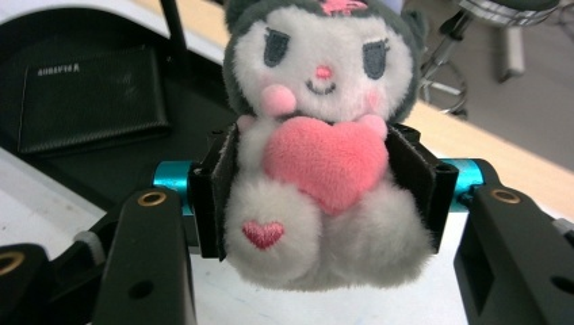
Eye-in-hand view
Which is the more distant of pixel (x=168, y=69) and the small plush toy near (x=318, y=145)?
=> Pixel (x=168, y=69)
Give me the range from the camera to pixel (x=469, y=136). In m, please.
=> 0.324 m
Depth-wise, which is further back, pixel (x=530, y=145) or pixel (x=90, y=201)?
=> Pixel (x=530, y=145)
Please report the distance between the lens and pixel (x=274, y=210). In m, please.
=> 0.084 m
Tell me: pixel (x=561, y=103) or pixel (x=103, y=241), which is nearer the camera?
=> Pixel (x=103, y=241)
What distance is there between the small plush toy near (x=318, y=145) and pixel (x=469, y=136) in m?
=> 0.308 m
